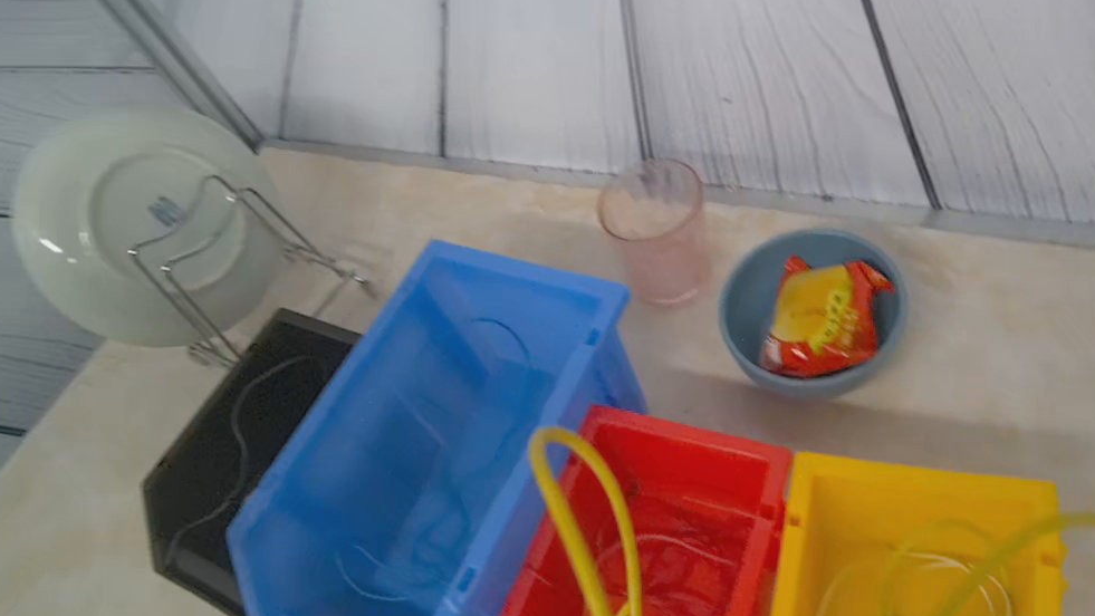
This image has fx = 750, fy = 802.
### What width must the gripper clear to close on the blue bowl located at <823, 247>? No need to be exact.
12 centimetres

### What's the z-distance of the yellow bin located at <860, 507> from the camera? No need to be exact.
38 centimetres

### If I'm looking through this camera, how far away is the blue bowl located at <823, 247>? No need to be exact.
51 centimetres

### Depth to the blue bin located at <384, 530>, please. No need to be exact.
48 centimetres

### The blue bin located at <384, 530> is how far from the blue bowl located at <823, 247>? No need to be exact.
34 centimetres

